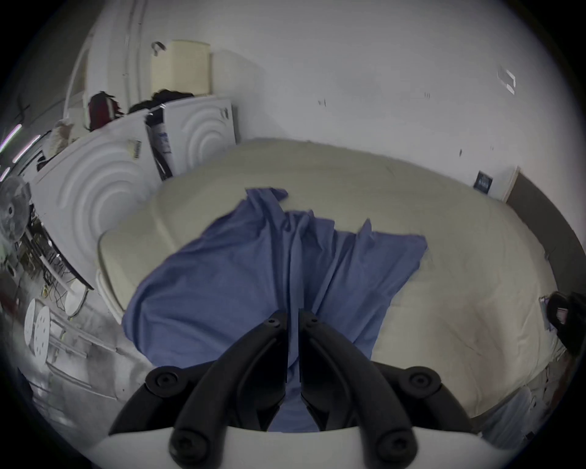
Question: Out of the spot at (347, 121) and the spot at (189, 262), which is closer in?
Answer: It looks like the spot at (189, 262) is nearer.

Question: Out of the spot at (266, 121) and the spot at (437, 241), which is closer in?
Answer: It looks like the spot at (437, 241) is nearer.

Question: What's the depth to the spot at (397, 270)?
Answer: It's 9.6 inches away.

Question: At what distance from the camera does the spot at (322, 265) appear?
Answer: About 10.1 inches.

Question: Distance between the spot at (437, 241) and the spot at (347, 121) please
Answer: I'd say 36.2 inches.

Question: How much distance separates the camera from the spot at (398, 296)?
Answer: Its depth is about 8.7 inches.

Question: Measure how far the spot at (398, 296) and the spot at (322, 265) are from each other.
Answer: ~5.1 inches

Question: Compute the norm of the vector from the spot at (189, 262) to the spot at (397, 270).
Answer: It comes to 13.5 inches.

